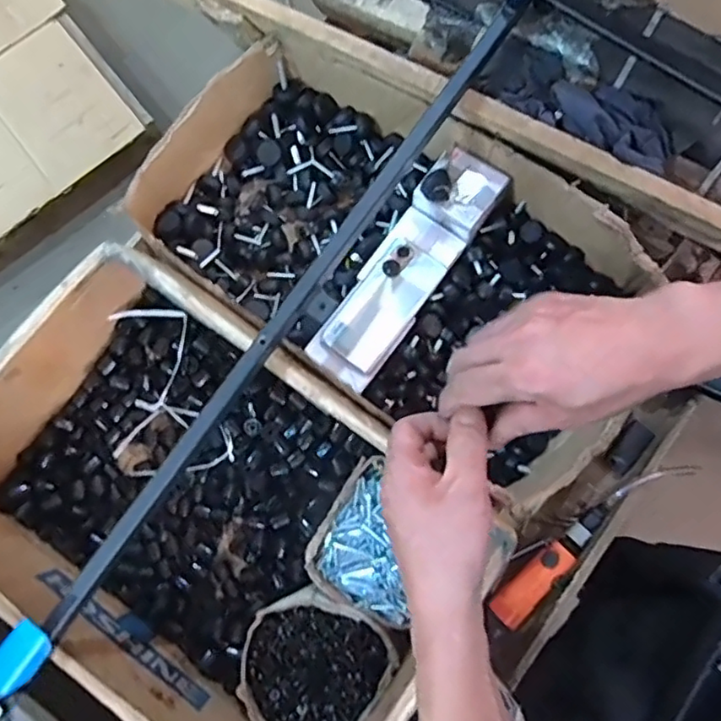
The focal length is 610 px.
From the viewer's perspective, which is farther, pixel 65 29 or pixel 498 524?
pixel 65 29

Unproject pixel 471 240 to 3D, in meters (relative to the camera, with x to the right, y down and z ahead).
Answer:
(0.132, -0.143, 0.728)

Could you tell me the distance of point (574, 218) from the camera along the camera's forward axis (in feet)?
2.316

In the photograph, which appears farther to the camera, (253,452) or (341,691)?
(253,452)

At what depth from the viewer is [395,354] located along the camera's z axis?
71.6 centimetres

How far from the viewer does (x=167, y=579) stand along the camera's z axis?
0.723 m

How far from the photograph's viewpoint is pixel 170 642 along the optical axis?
27.74 inches

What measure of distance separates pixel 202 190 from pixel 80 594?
0.502 metres

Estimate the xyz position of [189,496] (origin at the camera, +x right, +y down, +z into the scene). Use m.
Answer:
(-0.208, 0.165, 0.743)

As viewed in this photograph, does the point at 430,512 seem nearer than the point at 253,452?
Yes

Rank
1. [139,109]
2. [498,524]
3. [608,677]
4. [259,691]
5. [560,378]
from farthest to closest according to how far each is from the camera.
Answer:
[139,109]
[608,677]
[259,691]
[498,524]
[560,378]

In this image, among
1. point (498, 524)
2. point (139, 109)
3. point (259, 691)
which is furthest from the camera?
point (139, 109)

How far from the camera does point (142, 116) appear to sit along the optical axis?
1517mm

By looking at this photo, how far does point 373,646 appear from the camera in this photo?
65.0 cm

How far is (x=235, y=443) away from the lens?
0.736m

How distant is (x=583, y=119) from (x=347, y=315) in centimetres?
32.9

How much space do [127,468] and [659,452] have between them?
65.5cm

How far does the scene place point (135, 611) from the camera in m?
0.718

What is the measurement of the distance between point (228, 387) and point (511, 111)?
1.356ft

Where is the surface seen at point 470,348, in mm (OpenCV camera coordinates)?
(78, -9, 431)

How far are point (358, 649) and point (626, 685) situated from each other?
0.308 meters

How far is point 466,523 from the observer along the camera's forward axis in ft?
1.318

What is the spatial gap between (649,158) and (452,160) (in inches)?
8.33
